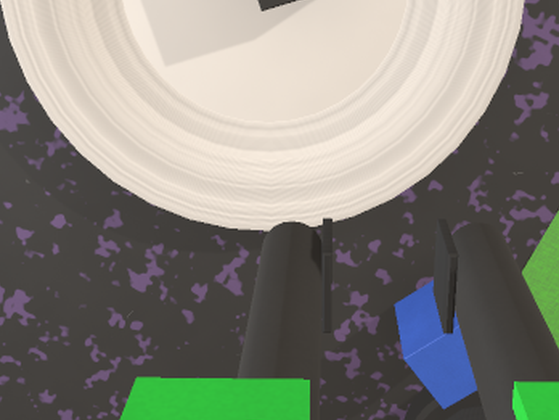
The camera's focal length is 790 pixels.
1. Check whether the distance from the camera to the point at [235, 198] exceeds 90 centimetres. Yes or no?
no
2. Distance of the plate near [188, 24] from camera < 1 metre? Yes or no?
yes
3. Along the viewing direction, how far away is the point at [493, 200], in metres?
I'd estimate 0.422 metres.
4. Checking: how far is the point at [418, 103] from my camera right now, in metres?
It's 0.390 metres away.
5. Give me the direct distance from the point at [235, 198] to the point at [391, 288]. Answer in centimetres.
Just about 10.6 centimetres.
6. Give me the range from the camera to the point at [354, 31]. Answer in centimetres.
I'd say 38.7 centimetres.
